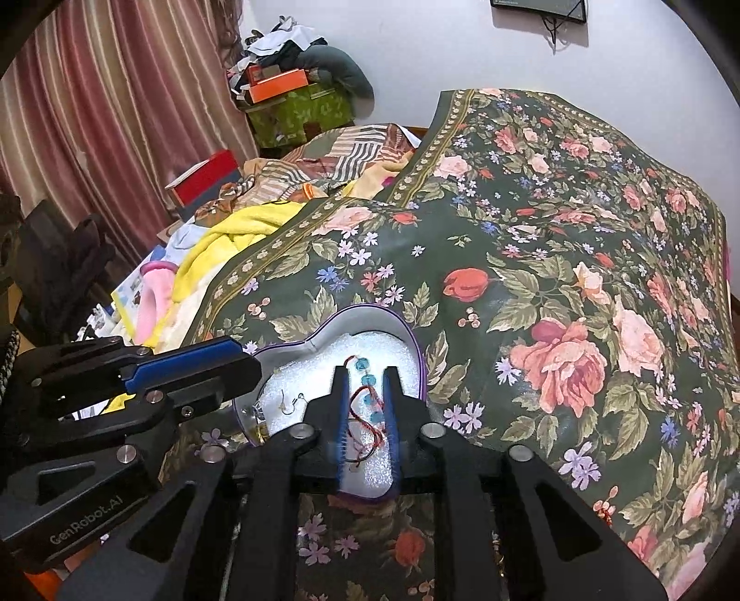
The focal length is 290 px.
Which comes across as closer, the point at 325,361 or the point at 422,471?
the point at 422,471

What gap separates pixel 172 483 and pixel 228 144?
1.746 meters

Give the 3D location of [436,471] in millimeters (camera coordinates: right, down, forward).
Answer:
(20, 45, 66)

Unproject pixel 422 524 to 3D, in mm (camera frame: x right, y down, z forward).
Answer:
(30, 109, 109)

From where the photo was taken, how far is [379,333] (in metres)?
0.153

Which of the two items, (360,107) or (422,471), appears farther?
(360,107)

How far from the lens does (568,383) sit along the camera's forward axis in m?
0.115

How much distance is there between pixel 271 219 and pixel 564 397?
1.227 feet

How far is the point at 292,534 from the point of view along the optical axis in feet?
0.146

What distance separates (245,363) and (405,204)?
1.056 ft

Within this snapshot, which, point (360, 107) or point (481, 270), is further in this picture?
point (360, 107)

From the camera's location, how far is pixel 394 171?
1.612 ft

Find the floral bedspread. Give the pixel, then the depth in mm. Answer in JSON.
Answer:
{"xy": [555, 258], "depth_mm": 161}

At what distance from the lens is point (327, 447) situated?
2.85 inches

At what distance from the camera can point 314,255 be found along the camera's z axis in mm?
218

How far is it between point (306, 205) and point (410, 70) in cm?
129.4

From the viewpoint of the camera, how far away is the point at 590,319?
5.22 inches

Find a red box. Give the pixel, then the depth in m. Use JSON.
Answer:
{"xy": [206, 178], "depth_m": 0.858}

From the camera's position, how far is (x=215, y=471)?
5.6 centimetres

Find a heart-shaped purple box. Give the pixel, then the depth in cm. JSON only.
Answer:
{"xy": [419, 358], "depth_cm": 13.0}
